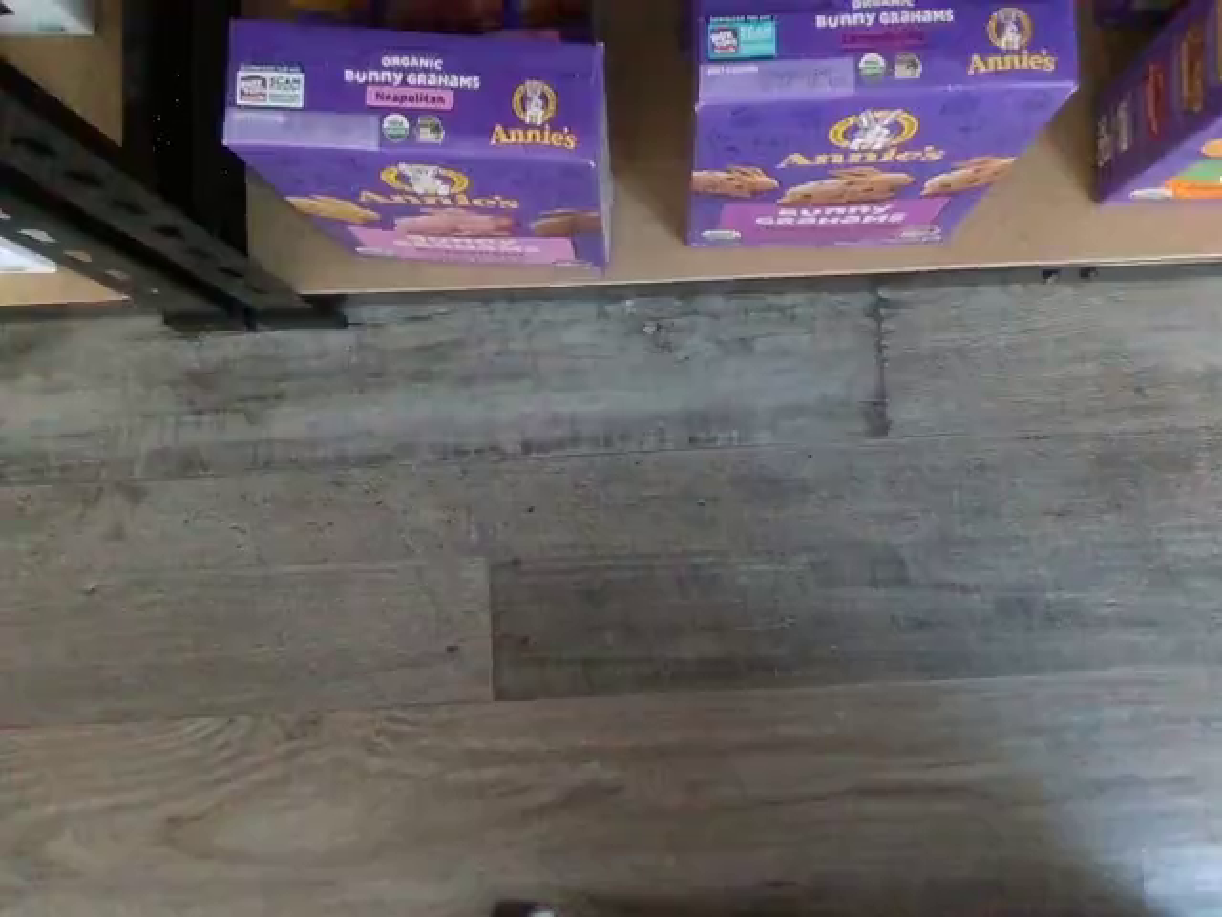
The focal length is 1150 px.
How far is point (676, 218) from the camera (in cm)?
62.0
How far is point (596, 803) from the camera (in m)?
0.669
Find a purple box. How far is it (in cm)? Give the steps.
Location: (430, 148)
Opposite edges: (227, 133), (608, 157)
Size in pixels = √((608 − 227)² + (157 − 133)²) = 382 px
Real size ≈ 13.9 cm
Distance = focal length × real size ÷ size in pixels = 1150 × 13.9 ÷ 382 = 41.8 cm
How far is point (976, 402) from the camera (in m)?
0.680
